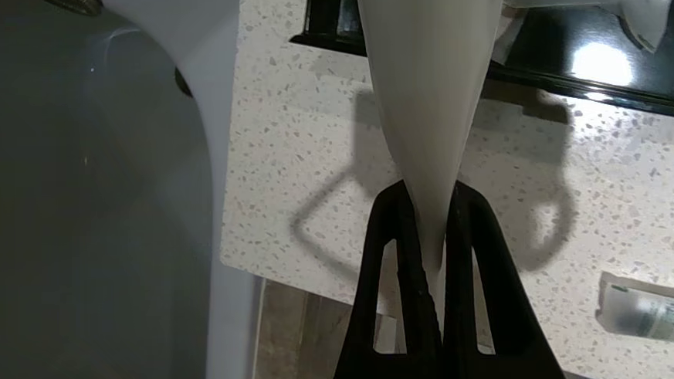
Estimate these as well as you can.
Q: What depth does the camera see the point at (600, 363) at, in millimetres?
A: Maybe 297 mm.
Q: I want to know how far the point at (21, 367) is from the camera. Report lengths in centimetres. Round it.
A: It's roughly 105 cm from the lens.
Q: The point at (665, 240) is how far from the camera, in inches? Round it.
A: Its depth is about 11 in.
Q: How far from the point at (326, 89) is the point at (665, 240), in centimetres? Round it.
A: 22 cm
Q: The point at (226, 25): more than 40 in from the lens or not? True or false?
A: False
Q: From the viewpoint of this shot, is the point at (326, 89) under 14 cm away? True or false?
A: False
